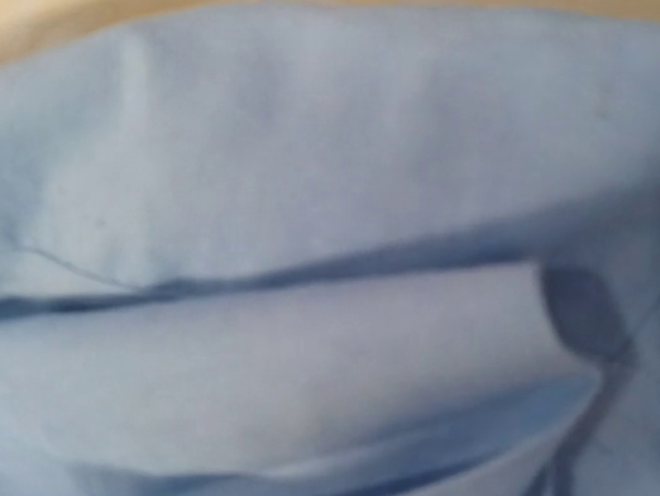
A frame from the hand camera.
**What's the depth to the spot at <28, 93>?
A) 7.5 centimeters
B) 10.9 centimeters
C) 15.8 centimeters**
B)

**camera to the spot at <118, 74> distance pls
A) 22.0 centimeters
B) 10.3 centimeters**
B)

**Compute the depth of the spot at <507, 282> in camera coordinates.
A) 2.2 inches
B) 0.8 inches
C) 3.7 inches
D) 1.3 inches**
C)

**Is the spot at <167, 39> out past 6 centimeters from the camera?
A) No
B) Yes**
B)

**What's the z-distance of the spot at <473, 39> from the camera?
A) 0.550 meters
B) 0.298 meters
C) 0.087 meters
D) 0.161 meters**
C)

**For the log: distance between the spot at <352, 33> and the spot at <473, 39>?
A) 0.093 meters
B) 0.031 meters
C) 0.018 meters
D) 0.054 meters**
C)

